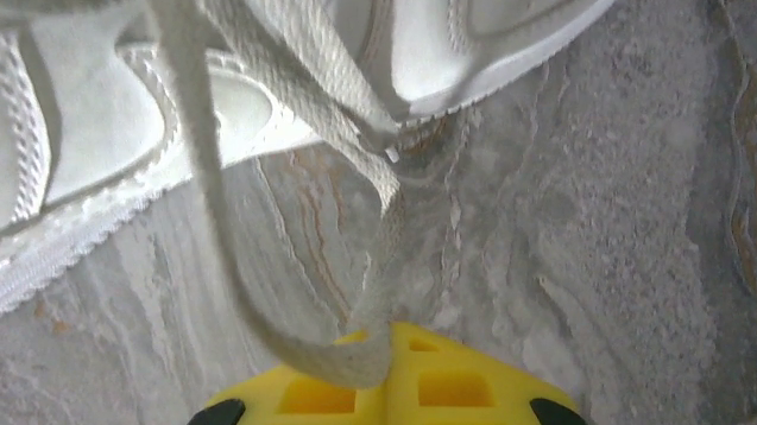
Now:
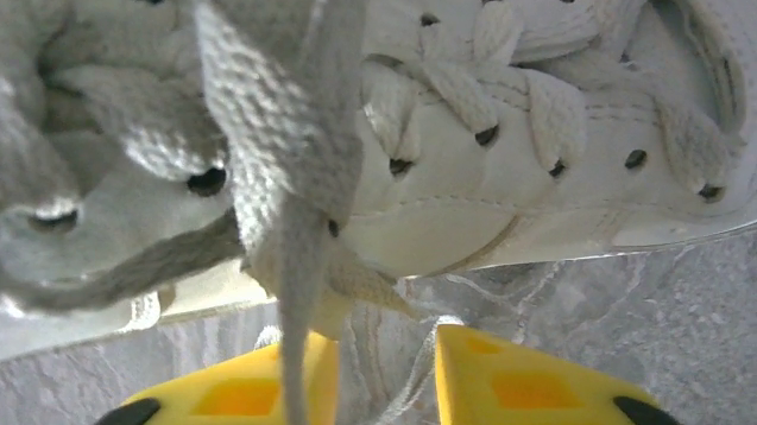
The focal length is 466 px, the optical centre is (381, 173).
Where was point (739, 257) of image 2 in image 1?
[607, 79]
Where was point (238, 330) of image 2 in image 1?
[182, 304]
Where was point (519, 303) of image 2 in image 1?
[444, 179]
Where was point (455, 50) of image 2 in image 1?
out of view
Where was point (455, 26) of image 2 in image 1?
out of view
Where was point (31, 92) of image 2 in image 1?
out of view
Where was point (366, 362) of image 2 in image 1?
[323, 287]
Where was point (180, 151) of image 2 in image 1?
out of view
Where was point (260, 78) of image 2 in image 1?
out of view
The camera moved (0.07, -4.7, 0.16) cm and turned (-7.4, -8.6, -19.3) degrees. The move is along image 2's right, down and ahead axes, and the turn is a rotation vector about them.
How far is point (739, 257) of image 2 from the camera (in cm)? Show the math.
Match in image 1: (607, 79)
Lens distortion: small
Corrected for the turn = (607, 79) rotated by (7.4, 8.6, 19.3) degrees = (740, 107)
Parallax in y = 107 - 257 = -150 px
Pixels from centre = 107 - 173 = -66 px
Depth = (focal length * move down - pixels from centre * move ahead) / parallax = (466 * (-4.7) - (-66) * 0.16) / (-150) = (-2190.2 - (-10.56)) / (-150) = -2179.64 / (-150) = 14.5 cm
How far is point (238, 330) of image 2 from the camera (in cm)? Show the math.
Match in image 1: (182, 304)
Lens distortion: small
Corrected for the turn = (182, 304) rotated by (7.4, 8.6, 19.3) degrees = (242, 181)
Parallax in y = 181 - 330 = -149 px
Pixels from centre = 181 - 173 = 8 px
Depth = (focal length * move down - pixels from centre * move ahead) / parallax = (466 * (-4.7) - 8 * 0.16) / (-149) = (-2190.2 - 1.28) / (-149) = -2191.48 / (-149) = 14.7 cm
